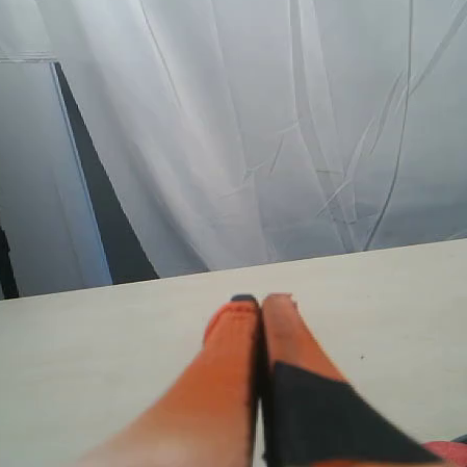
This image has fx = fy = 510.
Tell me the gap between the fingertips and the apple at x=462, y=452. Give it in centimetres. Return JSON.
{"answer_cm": 28.8}

